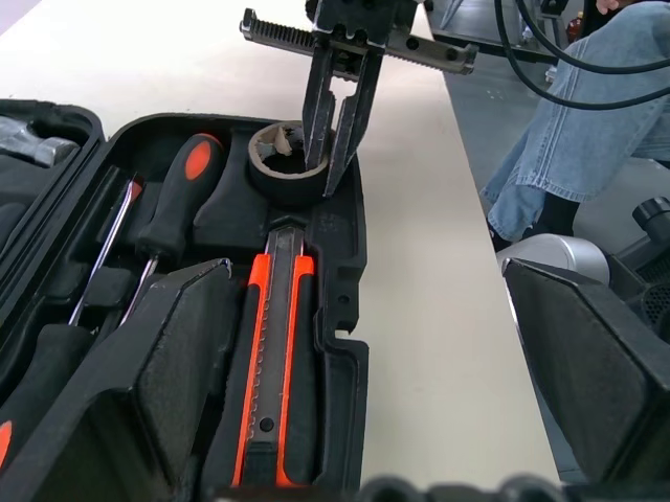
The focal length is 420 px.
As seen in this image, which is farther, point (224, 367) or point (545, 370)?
point (224, 367)

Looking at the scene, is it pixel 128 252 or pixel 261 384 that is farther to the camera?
pixel 128 252

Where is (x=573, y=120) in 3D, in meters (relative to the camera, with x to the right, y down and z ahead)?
(0.460, -0.251, 0.792)

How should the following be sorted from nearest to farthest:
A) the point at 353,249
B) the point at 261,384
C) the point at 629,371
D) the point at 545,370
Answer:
the point at 629,371 → the point at 545,370 → the point at 261,384 → the point at 353,249

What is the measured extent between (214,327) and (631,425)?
0.078m

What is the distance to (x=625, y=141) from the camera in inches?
30.22

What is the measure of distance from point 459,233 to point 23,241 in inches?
8.41

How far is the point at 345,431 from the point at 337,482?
17 millimetres

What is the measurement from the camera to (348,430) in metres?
0.146

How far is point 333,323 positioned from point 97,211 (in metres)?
0.130

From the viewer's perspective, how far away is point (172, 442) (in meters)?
0.068

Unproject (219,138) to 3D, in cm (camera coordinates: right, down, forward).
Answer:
(-6.9, -6.8, 24.9)

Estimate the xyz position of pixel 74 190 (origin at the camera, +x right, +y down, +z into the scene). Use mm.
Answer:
(-127, -29, 200)

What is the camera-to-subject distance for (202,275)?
0.279 feet

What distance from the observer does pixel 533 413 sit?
0.565 ft

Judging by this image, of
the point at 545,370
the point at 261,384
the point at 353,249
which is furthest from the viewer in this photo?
the point at 353,249

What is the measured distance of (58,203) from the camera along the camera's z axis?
0.642 feet

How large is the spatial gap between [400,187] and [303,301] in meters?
0.112

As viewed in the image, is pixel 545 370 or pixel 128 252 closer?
pixel 545 370

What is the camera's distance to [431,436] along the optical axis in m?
0.165

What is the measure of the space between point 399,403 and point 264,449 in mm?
61

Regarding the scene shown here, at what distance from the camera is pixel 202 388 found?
0.083 m

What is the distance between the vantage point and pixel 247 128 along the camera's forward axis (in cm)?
24.8
